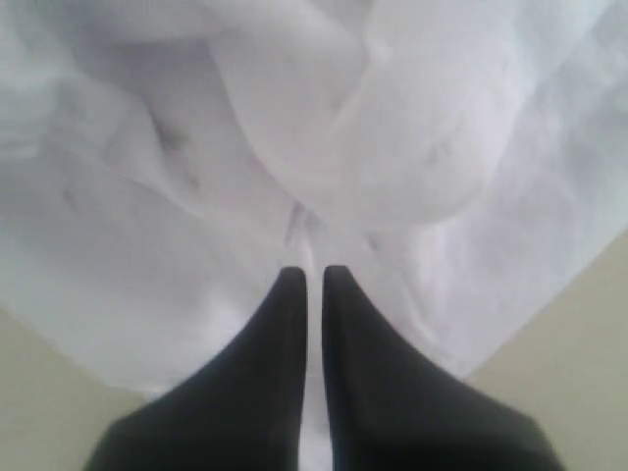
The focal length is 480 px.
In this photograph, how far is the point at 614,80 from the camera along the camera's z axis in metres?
0.165

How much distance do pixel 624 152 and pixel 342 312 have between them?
0.428 ft

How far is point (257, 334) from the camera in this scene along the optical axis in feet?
0.301

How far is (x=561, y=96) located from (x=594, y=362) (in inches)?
4.30

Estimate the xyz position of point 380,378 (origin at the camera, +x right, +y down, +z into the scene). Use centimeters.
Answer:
(1.1, 2.5, 7.5)

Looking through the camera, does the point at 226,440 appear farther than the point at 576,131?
No

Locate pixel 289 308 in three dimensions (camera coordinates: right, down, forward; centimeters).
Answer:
(-0.5, 2.0, 10.3)

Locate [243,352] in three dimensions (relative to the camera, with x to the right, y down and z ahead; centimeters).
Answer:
(-1.2, 2.4, 8.5)

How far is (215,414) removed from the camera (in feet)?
0.216

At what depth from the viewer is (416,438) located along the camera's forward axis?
6.0cm

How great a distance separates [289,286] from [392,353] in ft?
0.121

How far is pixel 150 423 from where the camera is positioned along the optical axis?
63 mm

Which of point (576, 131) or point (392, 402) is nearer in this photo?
point (392, 402)

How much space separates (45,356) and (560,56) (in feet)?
0.708

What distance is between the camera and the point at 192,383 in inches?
2.95

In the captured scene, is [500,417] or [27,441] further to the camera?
[27,441]

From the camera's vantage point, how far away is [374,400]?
0.069m

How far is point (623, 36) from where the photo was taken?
0.164 metres

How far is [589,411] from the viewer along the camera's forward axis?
8.06 inches

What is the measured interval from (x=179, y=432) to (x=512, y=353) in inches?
6.63

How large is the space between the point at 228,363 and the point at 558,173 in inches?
5.63
